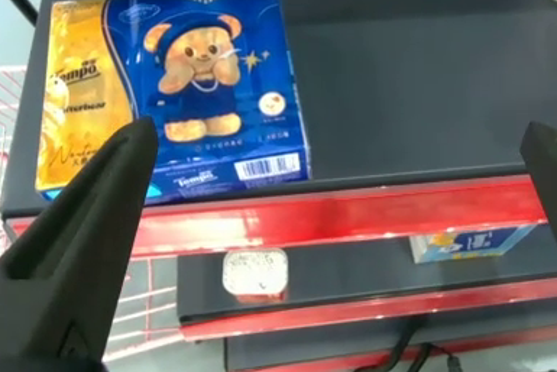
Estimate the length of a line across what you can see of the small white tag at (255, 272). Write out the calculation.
True span ~ 8.2 cm
Endpoints: (223, 272), (287, 272)
Span in pixels = 287 - 223 = 64 px
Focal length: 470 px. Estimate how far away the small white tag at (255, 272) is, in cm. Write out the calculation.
Depth = focal length * true span / span in pixels = 470 * 8.2 / 64 = 60.2 cm
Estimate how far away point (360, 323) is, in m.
1.046
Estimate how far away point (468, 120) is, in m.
0.327
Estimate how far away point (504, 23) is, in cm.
36.4
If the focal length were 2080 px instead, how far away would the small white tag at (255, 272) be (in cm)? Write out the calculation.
Depth = focal length * true span / span in pixels = 2080 * 8.2 / 64 = 266.5 cm
